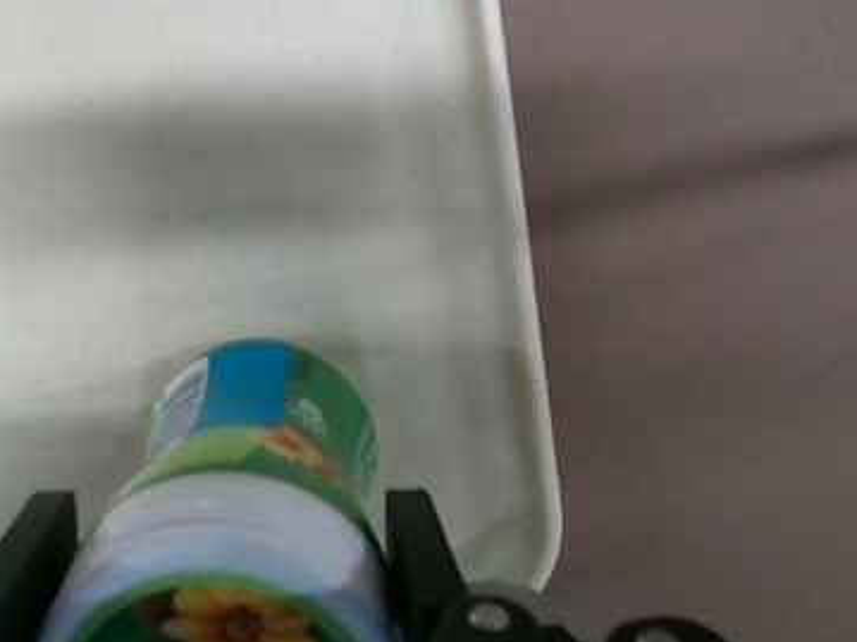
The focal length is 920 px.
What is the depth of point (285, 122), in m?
0.19
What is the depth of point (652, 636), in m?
0.10
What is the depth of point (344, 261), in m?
0.20
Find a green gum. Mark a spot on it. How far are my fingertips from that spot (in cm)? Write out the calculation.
Where the fingertips would meet: pixel (237, 525), depth ≈ 15.5 cm
Green gum: pixel (230, 552), depth ≈ 12.4 cm
Forward = object depth - fingertip depth = 12.4 - 15.5 = -3.1 cm
Right of the fingertips ≈ 0.1 cm
Down from the fingertips ≈ -0.7 cm
Distance = sqrt(forward^2 + right^2 + down^2) = sqrt((-3.1)^2 + 0.1^2 + (-0.7)^2) = 3.2 cm
